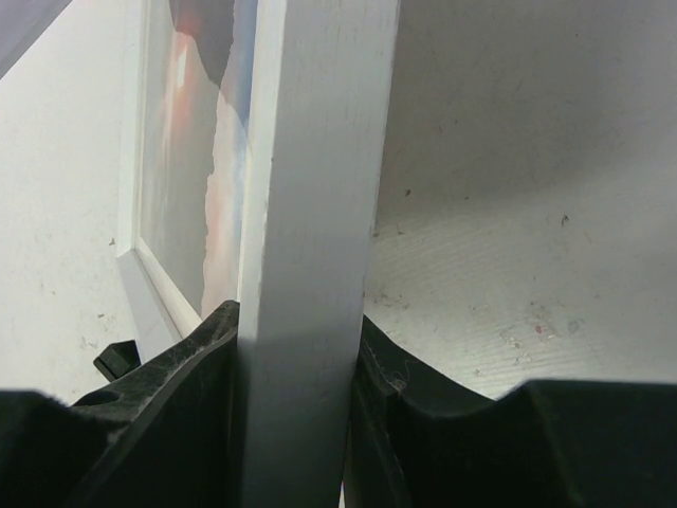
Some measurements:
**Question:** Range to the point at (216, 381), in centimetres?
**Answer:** 9.3 cm

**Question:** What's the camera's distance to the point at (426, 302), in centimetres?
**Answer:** 35.3 cm

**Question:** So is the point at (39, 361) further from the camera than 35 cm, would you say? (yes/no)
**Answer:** yes

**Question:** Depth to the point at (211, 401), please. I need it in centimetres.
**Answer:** 9.0 cm

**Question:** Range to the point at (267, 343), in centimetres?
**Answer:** 9.5 cm

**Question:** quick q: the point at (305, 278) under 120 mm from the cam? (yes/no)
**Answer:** yes

